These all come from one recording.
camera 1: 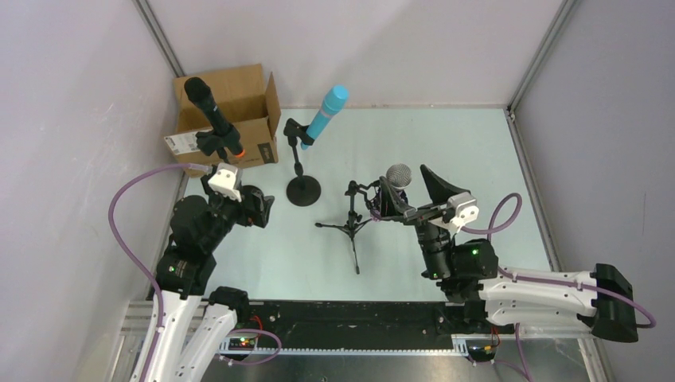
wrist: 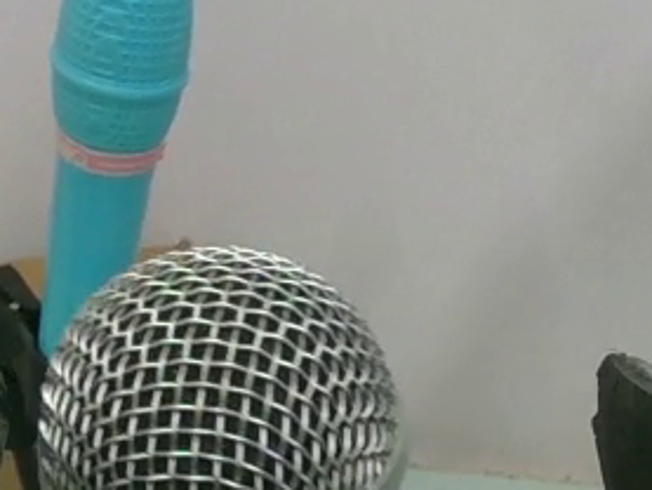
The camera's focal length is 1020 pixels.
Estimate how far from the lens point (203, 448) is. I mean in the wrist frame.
Roughly 0.123 m.
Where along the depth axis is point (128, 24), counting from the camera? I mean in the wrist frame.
Roughly 0.308 m.
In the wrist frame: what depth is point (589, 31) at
Roughly 0.673 m.
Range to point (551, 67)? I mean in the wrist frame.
Roughly 0.690 m.
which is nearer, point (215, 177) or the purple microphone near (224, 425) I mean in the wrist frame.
The purple microphone near (224, 425).
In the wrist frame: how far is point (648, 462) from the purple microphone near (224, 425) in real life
Roughly 0.054 m.
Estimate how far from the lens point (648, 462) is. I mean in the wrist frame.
Roughly 0.129 m.
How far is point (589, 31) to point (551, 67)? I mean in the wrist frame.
Roughly 0.034 m.
